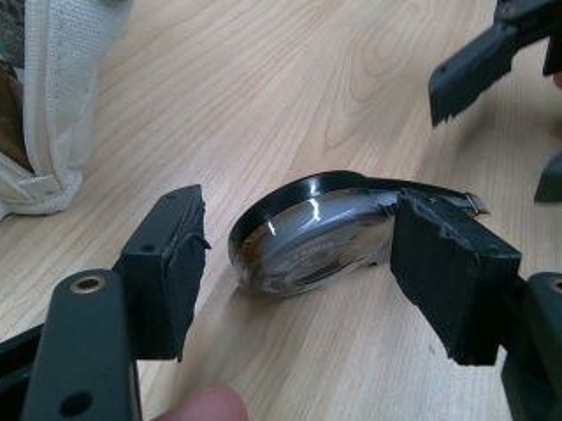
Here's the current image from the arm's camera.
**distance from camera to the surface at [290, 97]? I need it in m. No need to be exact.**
Approximately 0.20m.

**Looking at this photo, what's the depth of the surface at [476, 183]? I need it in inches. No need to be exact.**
Approximately 7in.

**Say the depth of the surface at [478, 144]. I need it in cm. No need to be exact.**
Approximately 21cm.

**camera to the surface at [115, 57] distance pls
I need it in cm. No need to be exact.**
Approximately 19cm.

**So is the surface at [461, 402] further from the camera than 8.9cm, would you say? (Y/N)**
Y.

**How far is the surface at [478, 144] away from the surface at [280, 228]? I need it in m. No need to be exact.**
Approximately 0.16m.

